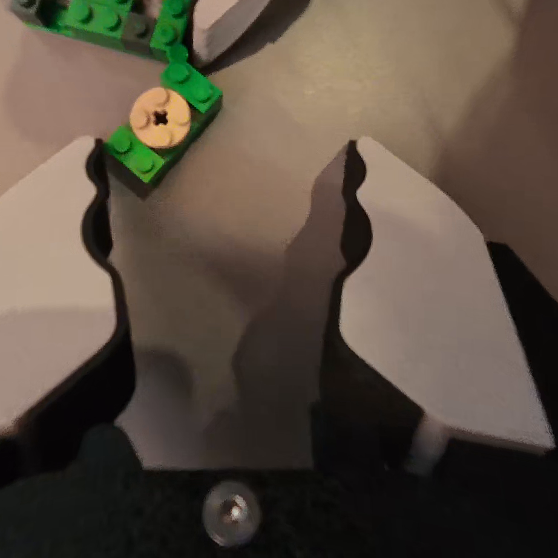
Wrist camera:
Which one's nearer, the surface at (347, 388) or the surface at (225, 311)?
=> The surface at (347, 388)
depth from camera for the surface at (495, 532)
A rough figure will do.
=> Approx. 0.06m
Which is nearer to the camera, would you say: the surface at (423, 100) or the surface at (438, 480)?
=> The surface at (438, 480)
